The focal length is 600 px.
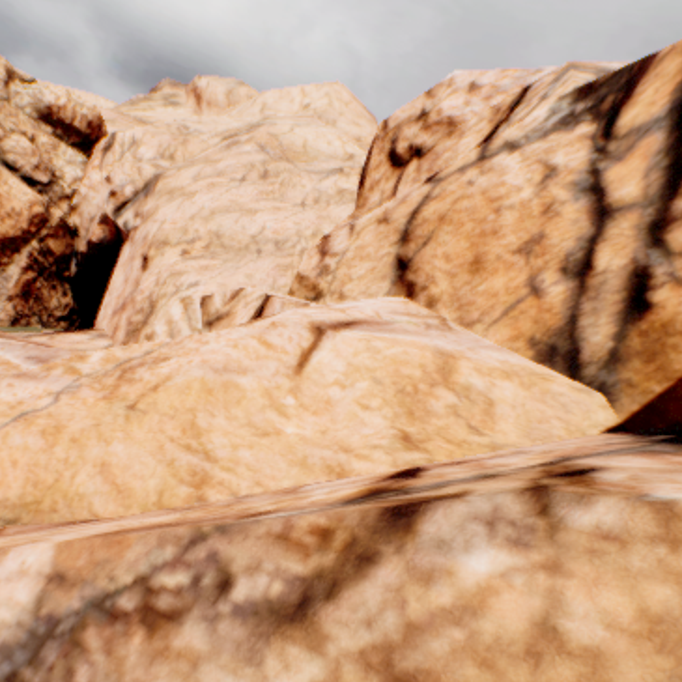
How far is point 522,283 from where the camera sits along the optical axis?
426 inches

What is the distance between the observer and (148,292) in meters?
16.2

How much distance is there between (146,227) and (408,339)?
12605 mm

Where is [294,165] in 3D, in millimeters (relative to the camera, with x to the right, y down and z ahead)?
(-1712, -5908, 21714)

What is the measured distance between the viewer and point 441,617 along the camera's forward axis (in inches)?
109

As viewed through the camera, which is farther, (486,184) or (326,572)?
(486,184)

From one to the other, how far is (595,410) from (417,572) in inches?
262

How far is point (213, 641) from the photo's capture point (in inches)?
111

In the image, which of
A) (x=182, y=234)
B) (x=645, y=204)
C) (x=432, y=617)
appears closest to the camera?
(x=432, y=617)

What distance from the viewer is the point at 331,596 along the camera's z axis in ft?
9.26

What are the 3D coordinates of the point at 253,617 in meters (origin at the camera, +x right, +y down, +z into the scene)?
(-0.45, 1.41, 2.86)

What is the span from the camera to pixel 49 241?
984 inches

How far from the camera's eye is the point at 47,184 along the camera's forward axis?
25.6m

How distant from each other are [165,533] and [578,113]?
11.7 m

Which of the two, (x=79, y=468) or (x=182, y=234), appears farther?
(x=182, y=234)

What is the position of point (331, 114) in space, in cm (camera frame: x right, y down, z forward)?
(-59, -1021, 2957)

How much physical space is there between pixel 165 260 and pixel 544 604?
51.3 ft

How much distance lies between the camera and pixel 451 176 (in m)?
13.9

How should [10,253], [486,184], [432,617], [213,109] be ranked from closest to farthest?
[432,617]
[486,184]
[10,253]
[213,109]

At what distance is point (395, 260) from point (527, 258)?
3.29 meters

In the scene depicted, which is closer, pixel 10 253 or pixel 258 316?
pixel 258 316

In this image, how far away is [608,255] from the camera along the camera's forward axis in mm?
9952

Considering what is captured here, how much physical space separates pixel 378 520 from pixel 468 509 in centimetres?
47
